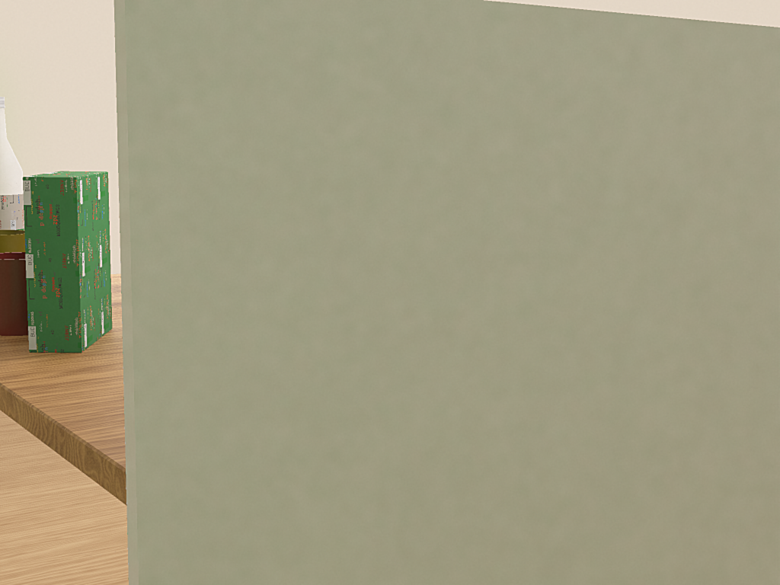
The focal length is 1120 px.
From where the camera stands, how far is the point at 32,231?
4.170 feet

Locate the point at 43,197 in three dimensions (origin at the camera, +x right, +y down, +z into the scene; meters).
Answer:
(-0.392, -0.107, 1.266)

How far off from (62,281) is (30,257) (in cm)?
4.5

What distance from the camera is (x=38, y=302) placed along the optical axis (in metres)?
1.283

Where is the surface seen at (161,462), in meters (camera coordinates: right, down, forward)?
(-0.169, 0.126, 0.826)

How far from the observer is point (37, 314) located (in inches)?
50.61

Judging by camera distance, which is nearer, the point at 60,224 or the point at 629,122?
the point at 629,122

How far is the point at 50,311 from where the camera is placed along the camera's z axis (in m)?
1.285

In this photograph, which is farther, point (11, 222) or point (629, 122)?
point (11, 222)

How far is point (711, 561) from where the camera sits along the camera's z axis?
3.981ft

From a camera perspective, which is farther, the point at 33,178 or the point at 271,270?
the point at 33,178

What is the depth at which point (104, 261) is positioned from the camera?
1399mm

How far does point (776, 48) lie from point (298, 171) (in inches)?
23.06

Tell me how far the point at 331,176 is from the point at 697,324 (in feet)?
1.540

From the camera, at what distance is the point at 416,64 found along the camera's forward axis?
35.81 inches

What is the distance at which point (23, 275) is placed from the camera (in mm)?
1383

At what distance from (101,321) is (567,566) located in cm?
65.0
